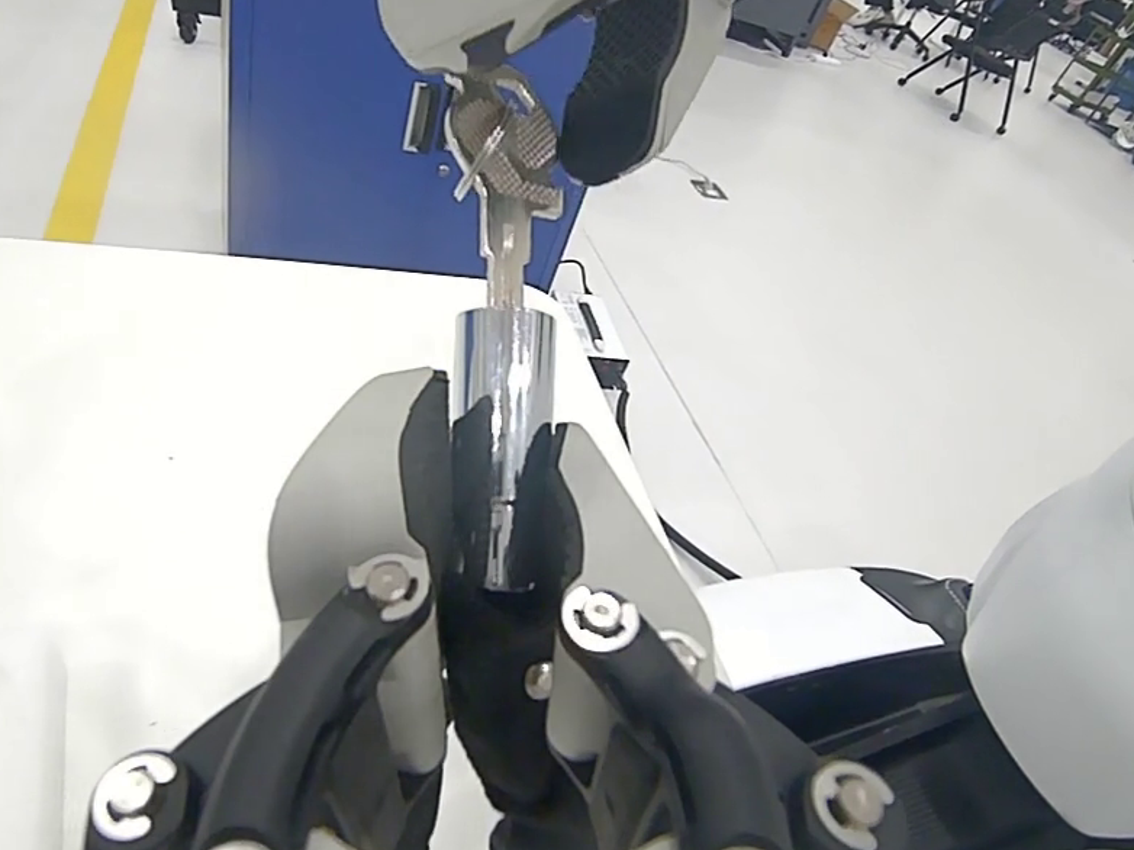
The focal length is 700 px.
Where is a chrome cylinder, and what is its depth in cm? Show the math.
Position in the image: (508, 348)
Endpoints: (499, 591), (504, 308)
Size in the image = sqrt((504 - 499)^2 + (591 - 308)^2) = 283 px
Physical size ≈ 4.9 cm
Depth = focal length * physical size / size in the image = 700 * 4.9 / 283 = 12.1 cm
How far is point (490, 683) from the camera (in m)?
0.118
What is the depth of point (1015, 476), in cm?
184.9
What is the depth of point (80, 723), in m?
0.329
